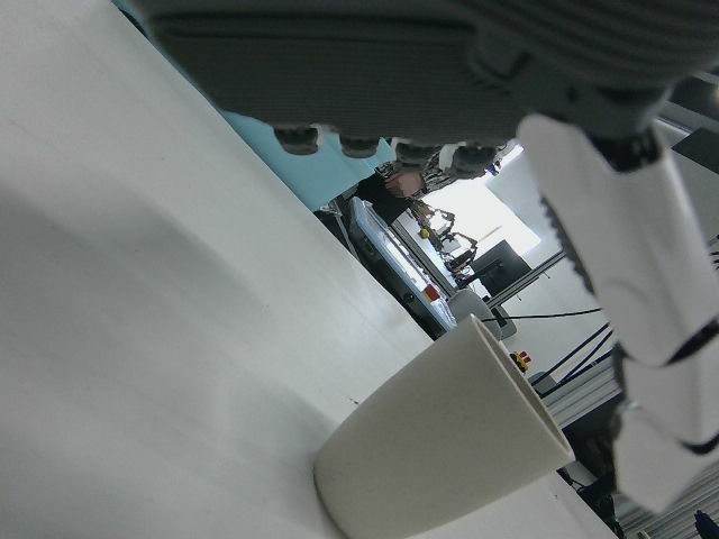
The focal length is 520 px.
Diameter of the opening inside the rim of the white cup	6 centimeters
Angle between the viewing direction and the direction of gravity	79°
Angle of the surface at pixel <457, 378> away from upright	6°
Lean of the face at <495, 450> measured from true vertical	4°
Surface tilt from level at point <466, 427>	85°
